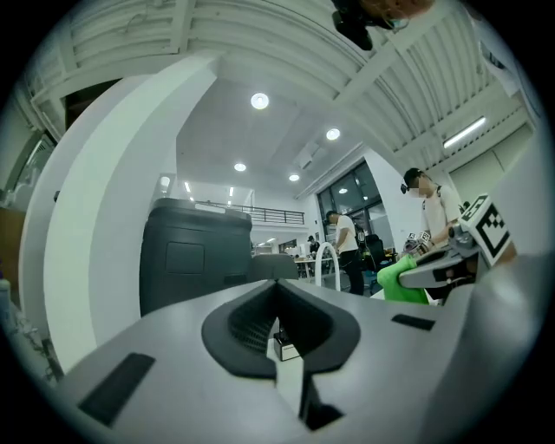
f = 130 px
<question>What is the distance between the camera and pixel <391, 168>? [feet] Tell me briefly.</question>
<answer>Pixel <391, 168> sits 10.7 feet from the camera.</answer>
<question>In terms of distance to the camera, which is greater: pixel <290, 223> or pixel <225, 264>? Tell me briefly.</question>
<answer>Of the pair pixel <290, 223> and pixel <225, 264>, the one farther out is pixel <290, 223>.</answer>
<question>Pixel <156, 231> vs pixel <362, 204>: is the first one nearer the camera? True or false?</question>
<answer>True</answer>
<question>How far off is pixel <209, 117> from whoever took this picture? [feet] Tell me briefly.</question>
<answer>Pixel <209, 117> lies at roughly 10.8 feet from the camera.</answer>
<question>If I drew a straight line from pixel <156, 231> to pixel <225, 264>, how long would it be? [feet] Tell me briefly.</question>
<answer>A string stretched from pixel <156, 231> to pixel <225, 264> would measure 1.1 feet.</answer>
<question>Along the viewing direction, how far away is pixel <299, 199>? [feet] Tell me briefly.</question>
<answer>Pixel <299, 199> appears at a camera distance of 23.4 feet.</answer>
